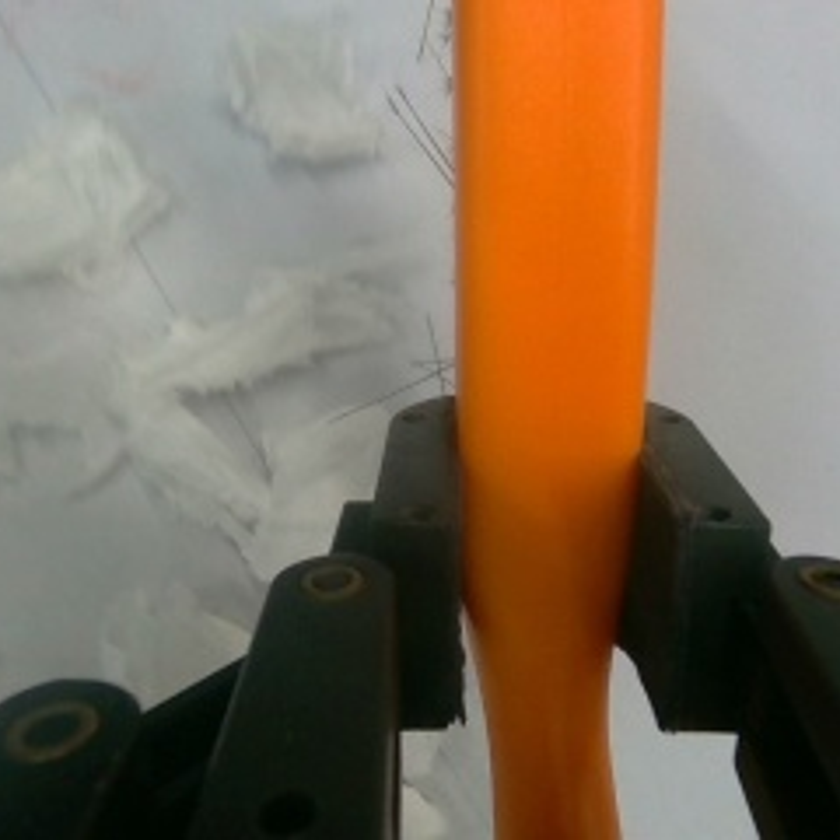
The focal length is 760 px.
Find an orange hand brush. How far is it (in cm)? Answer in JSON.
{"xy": [558, 264], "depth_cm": 8.3}
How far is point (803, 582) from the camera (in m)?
0.071
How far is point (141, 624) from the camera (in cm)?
19.7
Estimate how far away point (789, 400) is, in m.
0.225
